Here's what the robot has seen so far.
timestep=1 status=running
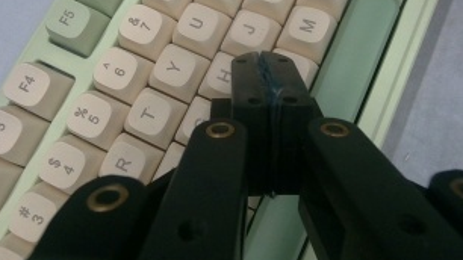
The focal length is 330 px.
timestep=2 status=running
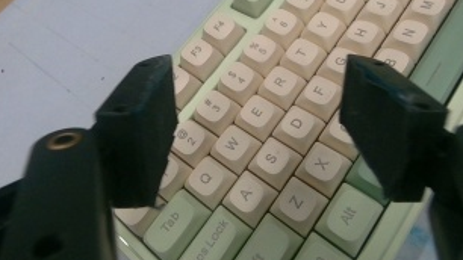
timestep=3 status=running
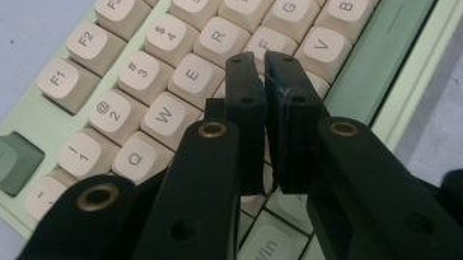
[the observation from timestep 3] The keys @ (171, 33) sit 131 mm from the camera.
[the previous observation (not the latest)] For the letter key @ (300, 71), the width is 17 mm.
